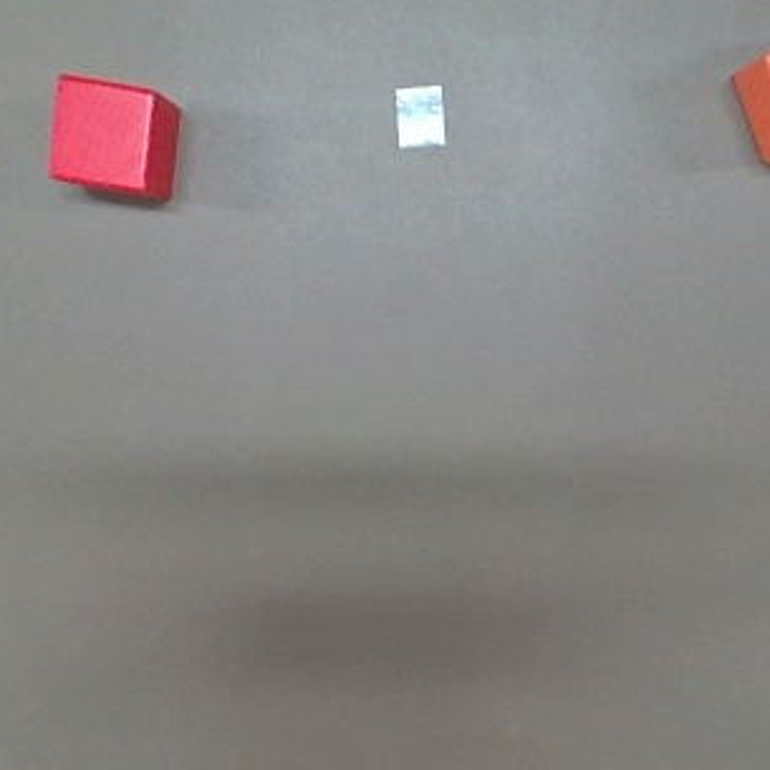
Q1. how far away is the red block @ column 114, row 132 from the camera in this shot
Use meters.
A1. It's about 0.476 m away.

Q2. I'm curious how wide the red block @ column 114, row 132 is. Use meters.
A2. 0.060 m, roughly.

